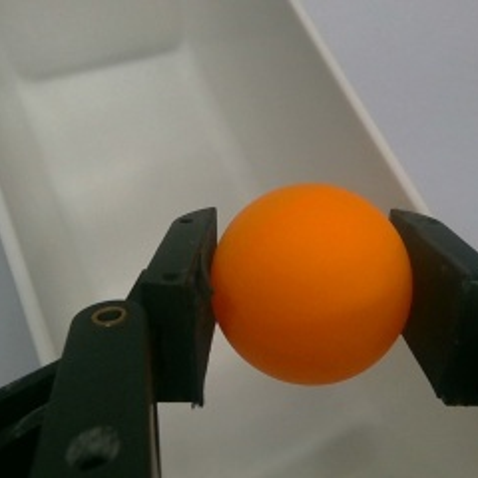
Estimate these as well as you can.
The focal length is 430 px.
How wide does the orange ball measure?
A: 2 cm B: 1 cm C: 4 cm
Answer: C: 4 cm
